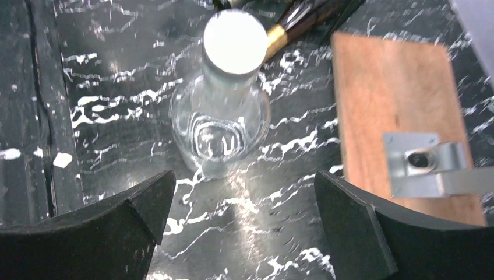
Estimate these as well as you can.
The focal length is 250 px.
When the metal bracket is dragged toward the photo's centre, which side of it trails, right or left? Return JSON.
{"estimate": "right"}
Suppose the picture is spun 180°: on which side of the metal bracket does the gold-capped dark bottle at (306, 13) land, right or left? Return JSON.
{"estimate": "right"}
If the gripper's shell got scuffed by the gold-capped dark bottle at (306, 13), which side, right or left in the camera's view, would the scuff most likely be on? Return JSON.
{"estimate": "right"}
